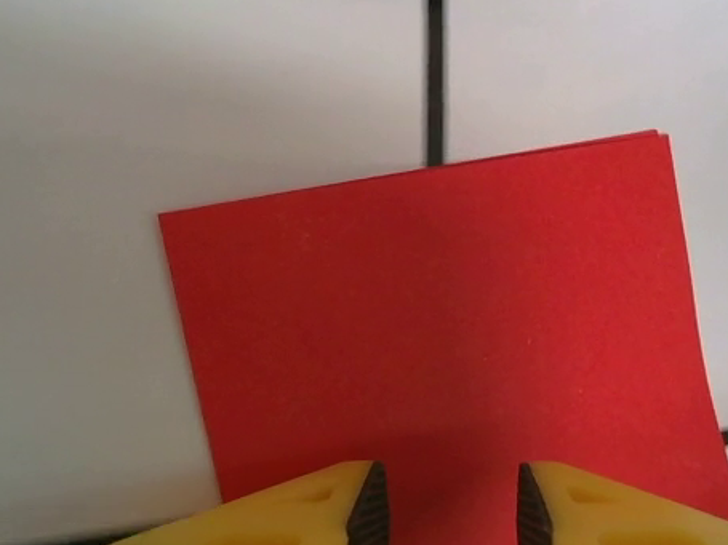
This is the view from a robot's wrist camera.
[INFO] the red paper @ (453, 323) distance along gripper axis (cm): 1.9
